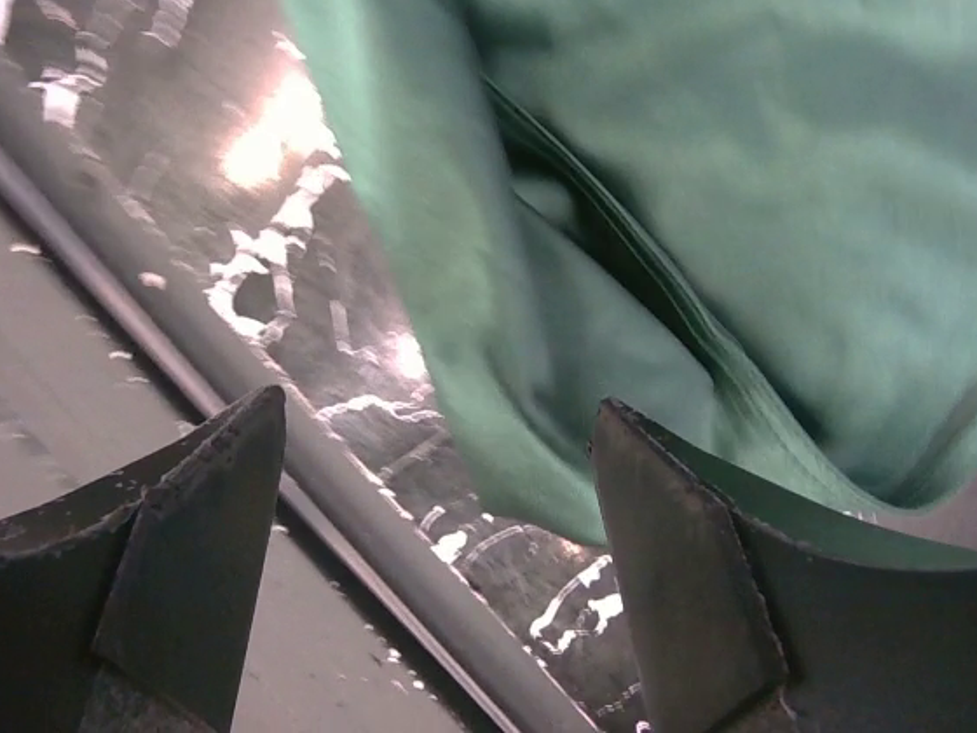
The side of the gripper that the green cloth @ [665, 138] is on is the right.
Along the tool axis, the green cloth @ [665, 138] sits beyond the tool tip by 6.8 cm.
